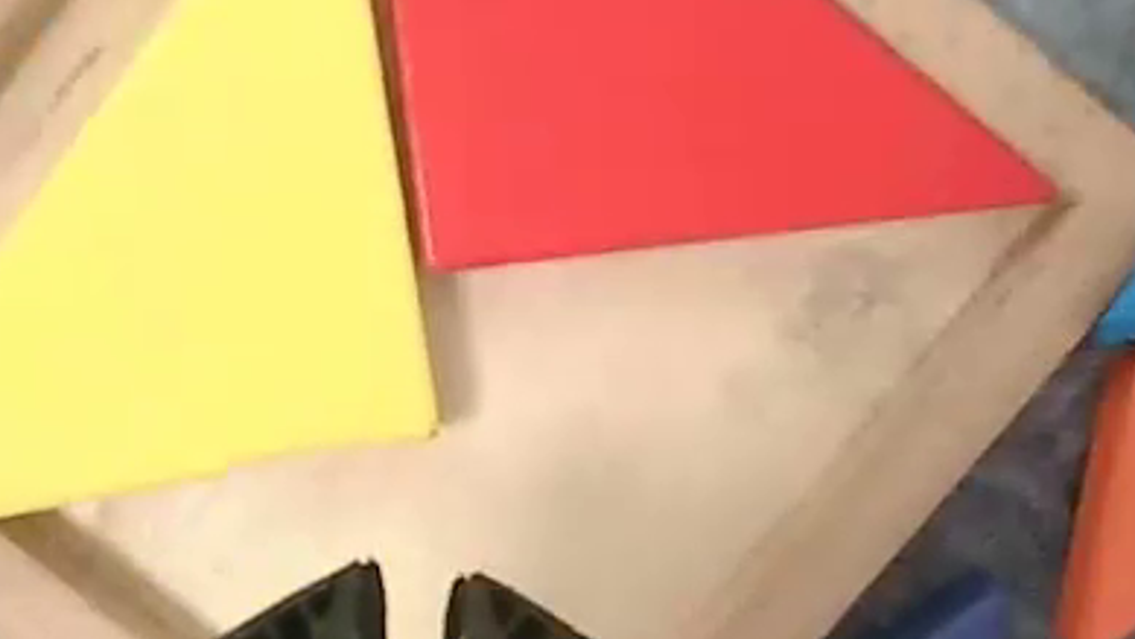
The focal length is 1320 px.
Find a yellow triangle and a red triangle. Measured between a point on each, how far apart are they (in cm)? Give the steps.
Yellow triangle: at (170, 258), depth ≈ 14.6 cm
Red triangle: at (637, 27), depth ≈ 14.2 cm
Gap across the image ≈ 5.6 cm
Depth gap = 14.6 − 14.2 = 0.4 cm
Straight-line distance = √(gap across the image² + depth gap²) = √(5.6² + 0.4²) = 5.6 cm
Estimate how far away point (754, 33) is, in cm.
14.2
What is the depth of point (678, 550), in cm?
15.6
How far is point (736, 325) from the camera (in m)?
0.15
